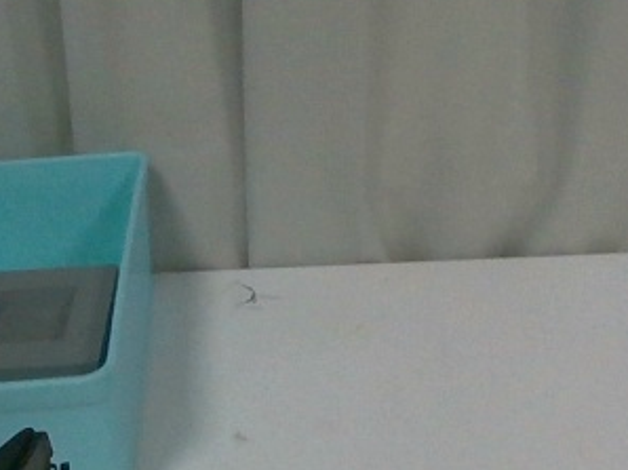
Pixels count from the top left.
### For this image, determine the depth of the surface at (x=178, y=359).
About 21.0 in.

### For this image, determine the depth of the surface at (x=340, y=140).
About 22.2 in.

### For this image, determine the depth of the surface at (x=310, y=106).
About 21.5 in.

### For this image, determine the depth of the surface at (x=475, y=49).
About 21.2 in.

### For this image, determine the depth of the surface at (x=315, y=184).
About 23.0 in.

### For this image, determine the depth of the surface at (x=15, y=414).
About 14.3 in.

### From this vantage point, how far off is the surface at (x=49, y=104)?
About 21.7 in.

